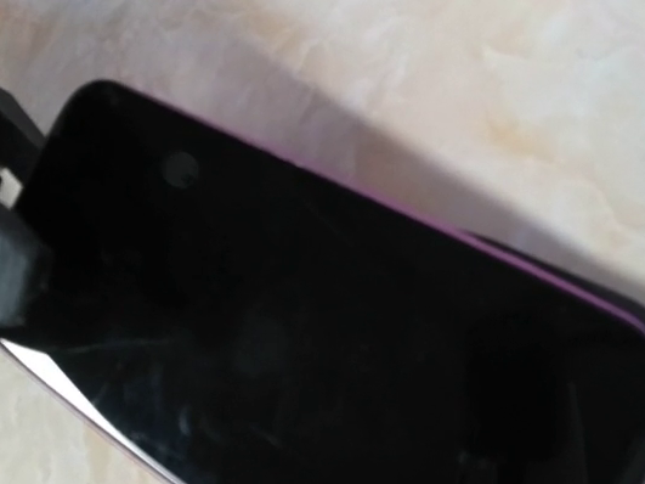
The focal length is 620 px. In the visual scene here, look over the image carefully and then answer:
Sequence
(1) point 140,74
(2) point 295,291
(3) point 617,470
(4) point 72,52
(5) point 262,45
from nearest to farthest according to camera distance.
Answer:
(3) point 617,470 → (2) point 295,291 → (5) point 262,45 → (1) point 140,74 → (4) point 72,52

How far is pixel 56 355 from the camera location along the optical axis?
0.142 metres

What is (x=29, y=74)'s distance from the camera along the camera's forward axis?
0.276m

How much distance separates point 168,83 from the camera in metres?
0.209

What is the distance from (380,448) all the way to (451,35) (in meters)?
0.100

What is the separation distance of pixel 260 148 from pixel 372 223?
36mm

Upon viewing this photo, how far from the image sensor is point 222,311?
139 millimetres

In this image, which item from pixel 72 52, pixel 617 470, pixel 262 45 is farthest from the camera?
pixel 72 52

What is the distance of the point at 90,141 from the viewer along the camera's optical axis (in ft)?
0.531

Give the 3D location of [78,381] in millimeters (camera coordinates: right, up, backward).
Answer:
(-59, -34, -142)

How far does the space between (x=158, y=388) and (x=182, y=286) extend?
0.081 ft

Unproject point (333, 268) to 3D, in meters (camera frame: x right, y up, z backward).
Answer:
(0.002, -0.006, -0.132)

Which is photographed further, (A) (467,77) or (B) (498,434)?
(A) (467,77)

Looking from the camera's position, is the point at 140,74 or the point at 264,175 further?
the point at 140,74

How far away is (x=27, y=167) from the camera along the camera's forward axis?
15.9 cm

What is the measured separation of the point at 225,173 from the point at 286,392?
0.182 ft

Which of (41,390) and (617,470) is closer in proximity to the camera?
(617,470)

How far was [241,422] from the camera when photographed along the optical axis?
13.1 centimetres

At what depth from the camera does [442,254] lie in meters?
0.123

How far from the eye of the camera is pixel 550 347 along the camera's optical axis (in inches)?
4.35

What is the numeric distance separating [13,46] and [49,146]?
177 mm

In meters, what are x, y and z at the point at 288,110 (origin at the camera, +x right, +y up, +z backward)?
(-0.010, 0.037, -0.174)
